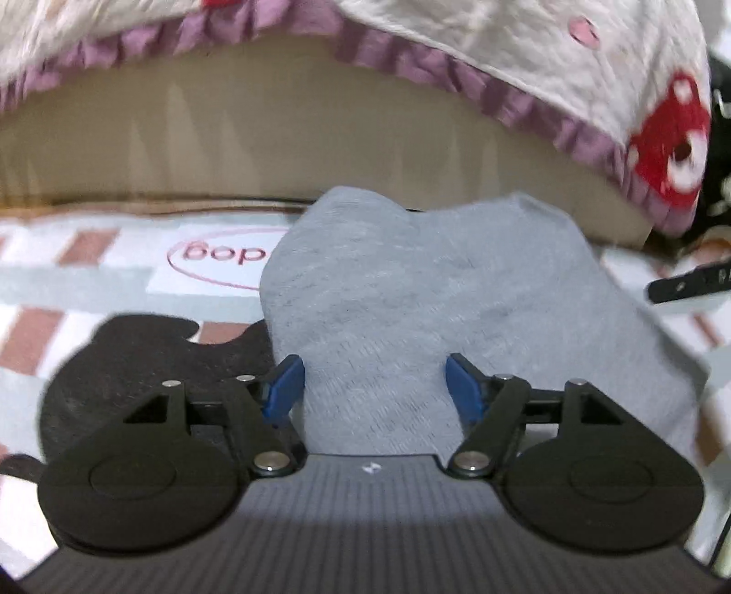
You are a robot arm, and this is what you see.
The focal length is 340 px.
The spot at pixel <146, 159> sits 0.321 meters from the camera.
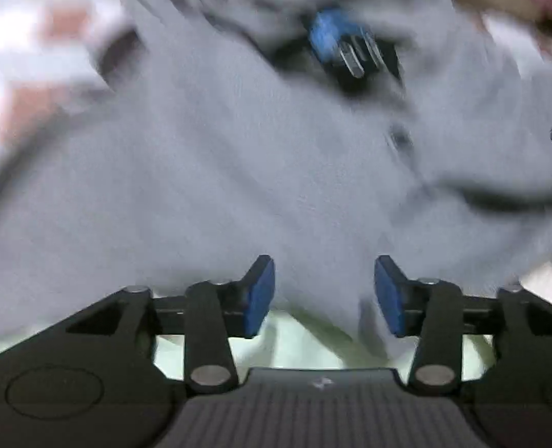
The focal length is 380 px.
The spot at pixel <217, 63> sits 0.352 meters from the camera.
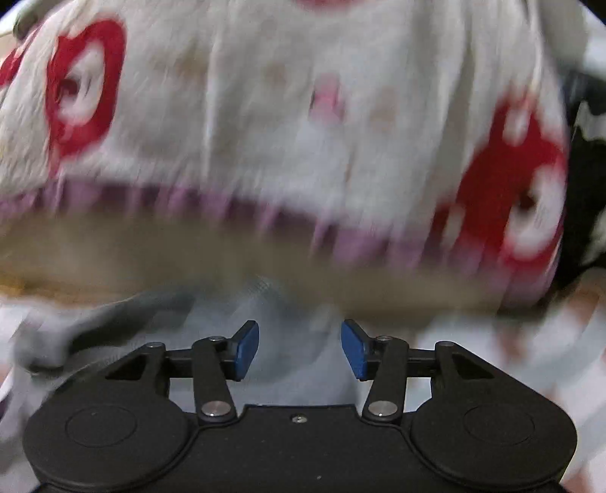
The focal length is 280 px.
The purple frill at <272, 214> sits 0.304 meters from the camera.
